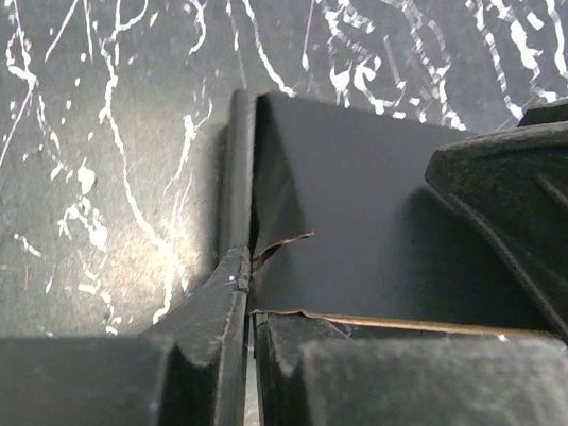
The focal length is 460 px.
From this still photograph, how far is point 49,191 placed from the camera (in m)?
0.162

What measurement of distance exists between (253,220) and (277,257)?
3.7cm

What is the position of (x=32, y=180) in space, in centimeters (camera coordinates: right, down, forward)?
(-9.1, -1.2, 16.1)

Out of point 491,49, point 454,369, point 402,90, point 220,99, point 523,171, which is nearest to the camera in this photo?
point 454,369

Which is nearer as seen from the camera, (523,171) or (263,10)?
(523,171)

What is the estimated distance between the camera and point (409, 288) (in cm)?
12.3

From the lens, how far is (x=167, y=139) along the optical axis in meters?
0.182

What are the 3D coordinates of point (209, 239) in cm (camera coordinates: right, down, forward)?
(-2.9, 1.0, 17.9)

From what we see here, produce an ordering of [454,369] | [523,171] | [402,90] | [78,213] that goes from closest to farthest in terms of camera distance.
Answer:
[454,369] < [523,171] < [78,213] < [402,90]

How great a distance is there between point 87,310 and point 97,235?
2.7 centimetres

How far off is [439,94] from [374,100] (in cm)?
4.0

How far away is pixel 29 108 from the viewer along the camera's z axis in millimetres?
166

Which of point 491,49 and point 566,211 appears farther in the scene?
point 491,49

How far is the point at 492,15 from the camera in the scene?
0.883 ft

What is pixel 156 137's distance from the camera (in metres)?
0.181

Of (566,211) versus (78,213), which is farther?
(78,213)

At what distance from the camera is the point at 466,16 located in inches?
10.30

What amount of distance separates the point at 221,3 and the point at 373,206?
12.7cm

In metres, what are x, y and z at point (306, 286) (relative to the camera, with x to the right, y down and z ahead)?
(0.005, 0.018, 0.115)

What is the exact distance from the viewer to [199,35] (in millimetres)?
199

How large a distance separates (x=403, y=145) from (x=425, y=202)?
31 mm

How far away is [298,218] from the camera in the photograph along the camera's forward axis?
0.134m

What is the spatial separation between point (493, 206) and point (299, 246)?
5.4cm
